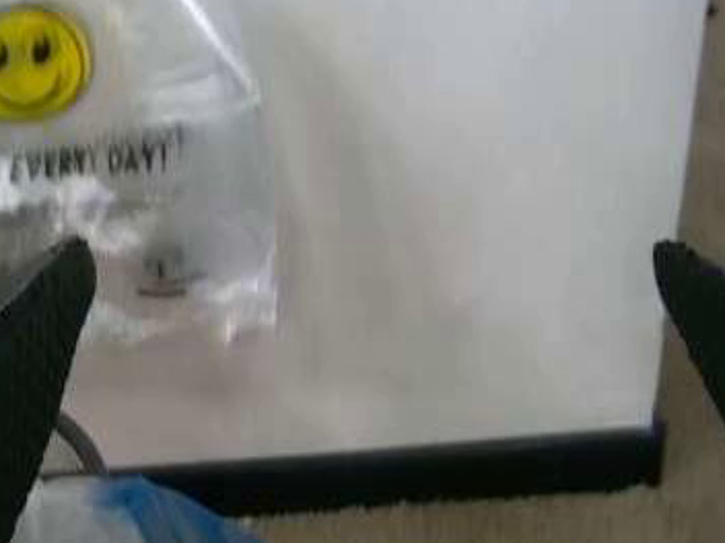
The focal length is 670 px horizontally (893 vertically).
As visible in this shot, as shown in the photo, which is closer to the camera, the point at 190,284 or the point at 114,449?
the point at 190,284

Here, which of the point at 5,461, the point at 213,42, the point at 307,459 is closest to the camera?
the point at 5,461

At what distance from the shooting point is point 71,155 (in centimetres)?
45.4

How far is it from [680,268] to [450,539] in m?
0.538

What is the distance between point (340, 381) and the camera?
601 mm

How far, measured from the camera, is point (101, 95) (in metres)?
0.435

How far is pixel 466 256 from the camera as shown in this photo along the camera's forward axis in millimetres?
565

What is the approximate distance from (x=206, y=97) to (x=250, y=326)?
12.2 centimetres

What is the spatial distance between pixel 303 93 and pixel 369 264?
12.3cm

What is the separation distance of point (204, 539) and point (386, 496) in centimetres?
37.2

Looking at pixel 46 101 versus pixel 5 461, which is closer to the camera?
pixel 5 461

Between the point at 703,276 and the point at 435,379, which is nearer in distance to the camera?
the point at 703,276

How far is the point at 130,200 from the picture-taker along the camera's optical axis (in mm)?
448

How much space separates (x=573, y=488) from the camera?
0.652 m

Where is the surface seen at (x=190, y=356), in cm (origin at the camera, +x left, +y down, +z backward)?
(15.3, 5.7, -58.4)

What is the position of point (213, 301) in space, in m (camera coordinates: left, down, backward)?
(0.105, 0.016, -0.463)

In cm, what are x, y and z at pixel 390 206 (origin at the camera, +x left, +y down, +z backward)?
(-2.1, -3.9, -54.5)

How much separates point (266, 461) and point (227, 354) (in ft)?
0.311

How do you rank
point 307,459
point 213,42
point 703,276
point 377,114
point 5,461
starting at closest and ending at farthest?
point 5,461 → point 703,276 → point 213,42 → point 377,114 → point 307,459

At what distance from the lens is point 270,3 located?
48.1 centimetres

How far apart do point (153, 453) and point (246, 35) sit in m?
0.314

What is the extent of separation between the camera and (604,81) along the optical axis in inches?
20.53

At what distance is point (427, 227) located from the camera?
1.815ft
